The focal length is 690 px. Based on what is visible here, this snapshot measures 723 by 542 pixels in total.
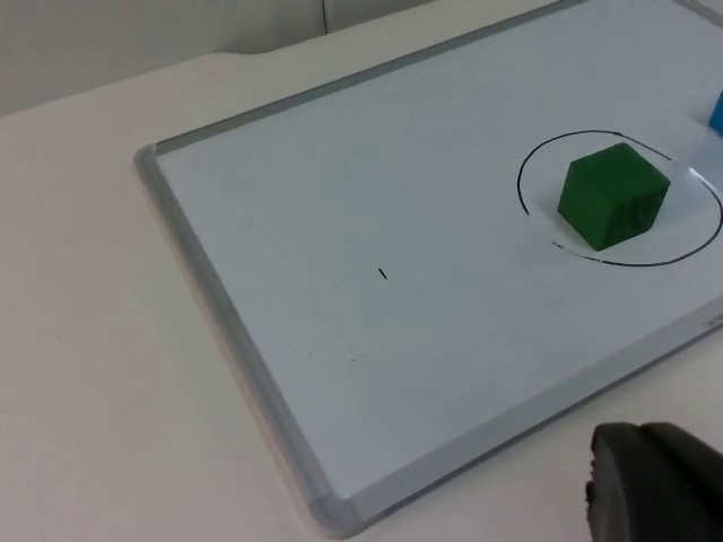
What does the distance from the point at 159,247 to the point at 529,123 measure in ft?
1.09

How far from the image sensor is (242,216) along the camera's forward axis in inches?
21.88

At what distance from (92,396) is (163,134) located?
0.28 m

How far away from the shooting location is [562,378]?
0.44 metres

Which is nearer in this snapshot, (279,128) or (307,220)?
(307,220)

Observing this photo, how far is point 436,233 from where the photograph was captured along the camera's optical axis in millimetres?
532

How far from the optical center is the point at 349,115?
2.080 feet

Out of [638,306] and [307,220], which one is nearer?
[638,306]

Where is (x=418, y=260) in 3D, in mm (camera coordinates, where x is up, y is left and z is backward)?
(17, -39, -514)

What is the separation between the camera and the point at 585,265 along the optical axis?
1.649ft

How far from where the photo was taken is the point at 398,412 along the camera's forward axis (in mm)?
433

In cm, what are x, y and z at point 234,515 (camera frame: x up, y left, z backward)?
(-13.2, 7.5, -39.7)

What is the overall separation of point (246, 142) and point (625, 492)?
56.0 cm

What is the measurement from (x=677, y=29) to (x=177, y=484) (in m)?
0.63

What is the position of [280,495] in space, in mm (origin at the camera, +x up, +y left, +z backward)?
(-123, 49, -403)

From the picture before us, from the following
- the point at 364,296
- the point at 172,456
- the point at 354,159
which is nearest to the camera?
the point at 172,456

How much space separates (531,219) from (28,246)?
392 mm

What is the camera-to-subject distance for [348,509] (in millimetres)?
394

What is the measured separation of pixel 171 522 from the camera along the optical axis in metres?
0.40

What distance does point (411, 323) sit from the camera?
18.76 inches

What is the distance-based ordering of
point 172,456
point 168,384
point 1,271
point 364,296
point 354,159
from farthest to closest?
point 354,159 → point 1,271 → point 364,296 → point 168,384 → point 172,456

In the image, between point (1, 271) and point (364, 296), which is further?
point (1, 271)

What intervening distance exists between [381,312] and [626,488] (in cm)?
39.0
